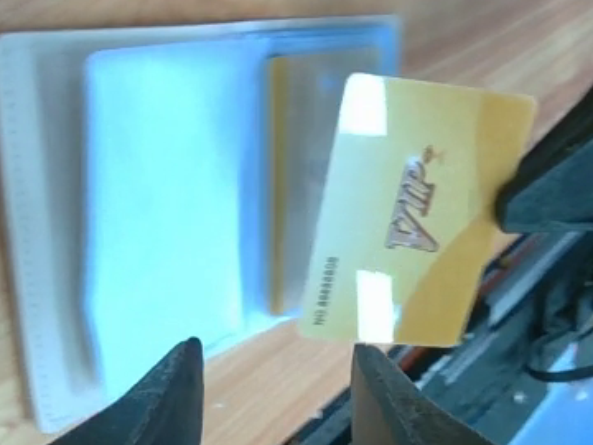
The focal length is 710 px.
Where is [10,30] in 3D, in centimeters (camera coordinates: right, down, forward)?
(-6.5, -4.4, 16.4)

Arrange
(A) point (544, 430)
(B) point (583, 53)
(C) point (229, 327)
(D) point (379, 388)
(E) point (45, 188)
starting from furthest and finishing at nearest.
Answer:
1. (A) point (544, 430)
2. (B) point (583, 53)
3. (C) point (229, 327)
4. (E) point (45, 188)
5. (D) point (379, 388)

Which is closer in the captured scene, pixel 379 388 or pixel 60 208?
pixel 379 388

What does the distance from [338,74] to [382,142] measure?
4.8 centimetres

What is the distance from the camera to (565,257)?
0.449m

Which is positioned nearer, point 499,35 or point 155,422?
point 155,422

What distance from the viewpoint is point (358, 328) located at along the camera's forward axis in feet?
0.709

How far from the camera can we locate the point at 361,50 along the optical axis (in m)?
0.247

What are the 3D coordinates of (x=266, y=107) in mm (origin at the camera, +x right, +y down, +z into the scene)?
(-9, -34, 219)

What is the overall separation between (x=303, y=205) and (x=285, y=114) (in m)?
0.032

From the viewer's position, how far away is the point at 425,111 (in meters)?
0.198

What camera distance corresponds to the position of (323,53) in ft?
0.759

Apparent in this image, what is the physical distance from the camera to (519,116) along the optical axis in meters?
0.204

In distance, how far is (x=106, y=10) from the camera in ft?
0.594

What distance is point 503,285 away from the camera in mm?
407

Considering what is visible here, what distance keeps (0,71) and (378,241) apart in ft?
0.359

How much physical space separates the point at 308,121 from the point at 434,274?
2.49 inches

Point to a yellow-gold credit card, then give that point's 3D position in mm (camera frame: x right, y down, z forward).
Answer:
[415,208], at (34, -4, 207)
